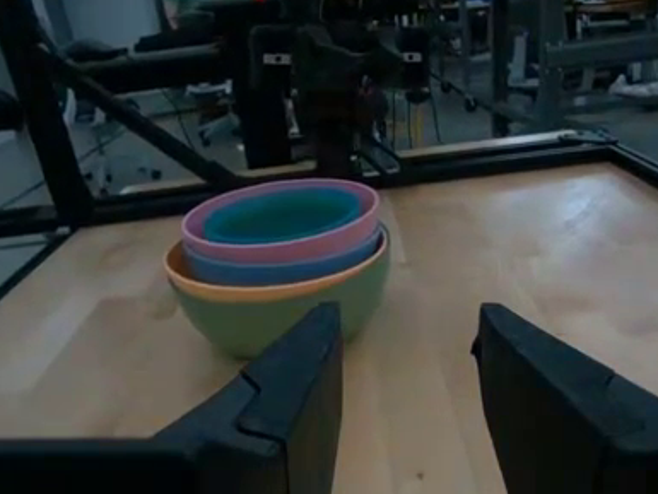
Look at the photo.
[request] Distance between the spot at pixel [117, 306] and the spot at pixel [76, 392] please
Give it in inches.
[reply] 5
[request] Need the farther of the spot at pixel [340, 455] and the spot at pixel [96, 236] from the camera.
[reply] spot at pixel [96, 236]
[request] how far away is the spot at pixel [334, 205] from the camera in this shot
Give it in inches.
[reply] 18
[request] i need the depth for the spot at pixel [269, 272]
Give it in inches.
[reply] 14
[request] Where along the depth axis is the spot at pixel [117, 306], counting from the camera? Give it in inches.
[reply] 21
